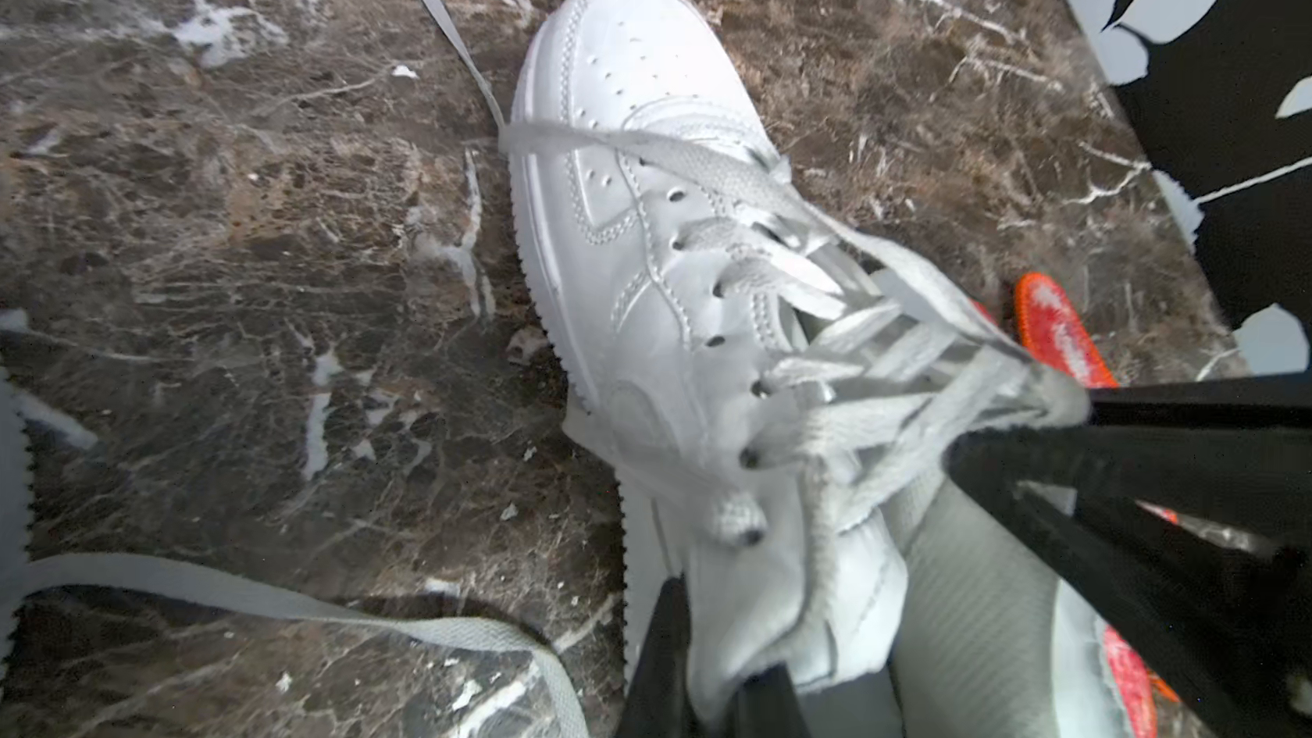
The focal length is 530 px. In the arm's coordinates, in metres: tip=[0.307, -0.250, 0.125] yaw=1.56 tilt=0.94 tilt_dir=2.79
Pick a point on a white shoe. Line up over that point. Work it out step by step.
White shoe: at (665, 329)
Where the gripper would land: (564, 567)
Gap right in the image ≈ -0.004 m
Gap up in the image ≈ 0.051 m
Image right, in the arm's axes = (cos(yaw), sin(yaw)) = (cos(1.56), sin(1.56)) = (0.011, 1.000)
Image up, in the arm's axes = (-sin(yaw), cos(yaw)) = (-1.000, 0.011)
Move = gap right × image right + gap up × image up = -0.004 × (0.011, 1.000) + 0.051 × (-1.000, 0.011) = (-0.051, -0.003) m
New position = tip + move = (0.307, -0.250) + (-0.051, -0.003) = (0.256, -0.253) m
Length of the move = √((-0.051)² + (-0.003)²) = 0.051 m
Already lined up (within 0.02 m)? 0.051 ≥ 0.02, so no
